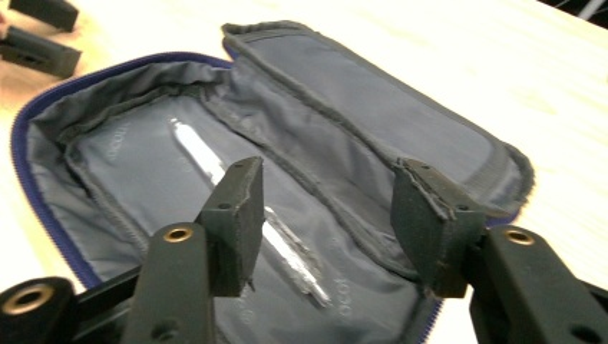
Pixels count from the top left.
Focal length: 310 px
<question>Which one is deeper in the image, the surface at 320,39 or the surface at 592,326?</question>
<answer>The surface at 320,39.</answer>
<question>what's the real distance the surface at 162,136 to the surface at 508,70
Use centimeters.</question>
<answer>Approx. 29.0 cm.</answer>
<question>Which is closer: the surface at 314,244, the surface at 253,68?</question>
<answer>The surface at 314,244.</answer>
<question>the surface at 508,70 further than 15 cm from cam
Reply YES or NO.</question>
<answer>YES.</answer>
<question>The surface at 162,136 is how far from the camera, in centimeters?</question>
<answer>Approx. 19.7 cm.</answer>
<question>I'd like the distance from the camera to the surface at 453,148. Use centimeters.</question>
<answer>Approx. 18.4 cm.</answer>
